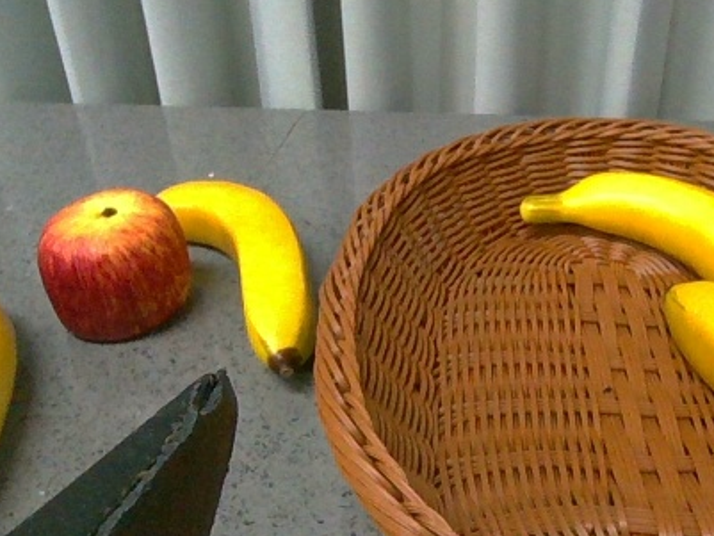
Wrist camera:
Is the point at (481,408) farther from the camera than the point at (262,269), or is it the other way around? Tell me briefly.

the point at (262,269)

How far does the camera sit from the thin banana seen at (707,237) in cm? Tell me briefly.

Close to 34 centimetres.

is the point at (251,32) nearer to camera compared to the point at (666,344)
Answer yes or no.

No.

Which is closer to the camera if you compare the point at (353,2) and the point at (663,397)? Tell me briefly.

The point at (663,397) is the nearer one.

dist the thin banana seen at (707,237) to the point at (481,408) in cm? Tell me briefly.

Close to 15 centimetres.

